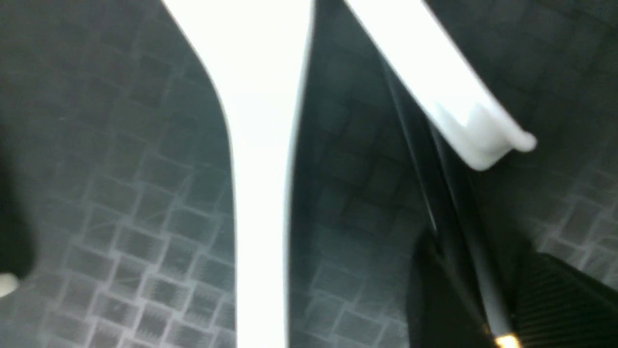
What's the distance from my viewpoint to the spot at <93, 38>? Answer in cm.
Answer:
Looks like 11.0 cm.
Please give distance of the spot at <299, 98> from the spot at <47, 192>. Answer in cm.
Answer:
Roughly 7.4 cm in a straight line.
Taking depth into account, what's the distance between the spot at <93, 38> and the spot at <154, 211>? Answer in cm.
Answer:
approx 4.6 cm
